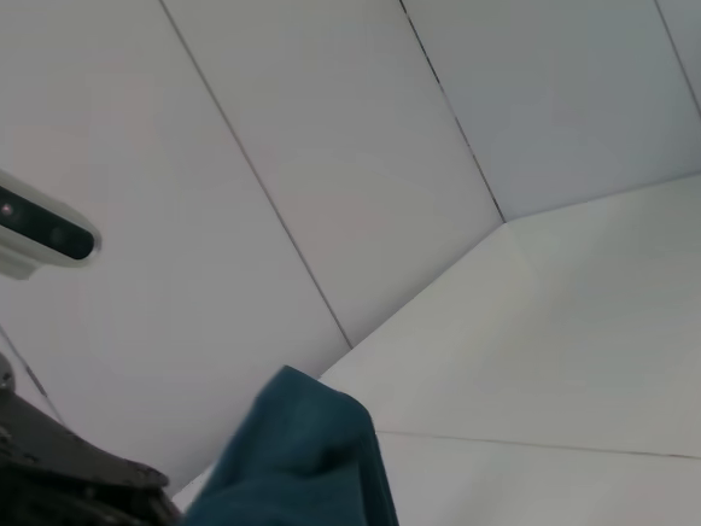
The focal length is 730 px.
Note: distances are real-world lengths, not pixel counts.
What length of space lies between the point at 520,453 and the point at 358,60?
73.8 centimetres

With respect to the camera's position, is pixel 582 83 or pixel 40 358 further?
pixel 582 83

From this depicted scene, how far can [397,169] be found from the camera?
1.18m

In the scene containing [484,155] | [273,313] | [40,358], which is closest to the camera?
[40,358]

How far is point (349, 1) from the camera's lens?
114.5 centimetres

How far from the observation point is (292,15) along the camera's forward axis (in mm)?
1086

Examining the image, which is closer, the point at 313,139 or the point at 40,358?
the point at 40,358

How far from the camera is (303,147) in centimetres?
108.7

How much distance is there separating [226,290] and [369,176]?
30.0 cm

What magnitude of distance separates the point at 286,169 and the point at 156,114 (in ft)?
0.65

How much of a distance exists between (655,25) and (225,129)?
1.920 feet

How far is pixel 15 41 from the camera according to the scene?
2.898ft

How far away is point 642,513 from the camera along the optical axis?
1.513ft

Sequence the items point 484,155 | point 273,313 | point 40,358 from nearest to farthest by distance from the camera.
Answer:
point 40,358
point 273,313
point 484,155

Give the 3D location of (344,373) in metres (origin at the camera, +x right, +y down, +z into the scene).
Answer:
(-0.008, 0.151, 1.000)

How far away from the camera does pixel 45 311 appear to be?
0.89m

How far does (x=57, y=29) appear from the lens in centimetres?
90.9

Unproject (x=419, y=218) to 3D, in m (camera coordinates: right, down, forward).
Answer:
(0.113, -0.073, 1.198)

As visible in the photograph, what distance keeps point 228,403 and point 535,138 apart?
2.045 ft

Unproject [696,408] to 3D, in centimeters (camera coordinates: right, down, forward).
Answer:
(25.2, 10.6, 53.2)

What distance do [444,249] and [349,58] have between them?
34.6 centimetres

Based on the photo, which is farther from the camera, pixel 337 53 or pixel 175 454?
pixel 337 53

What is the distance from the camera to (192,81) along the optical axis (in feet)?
3.28
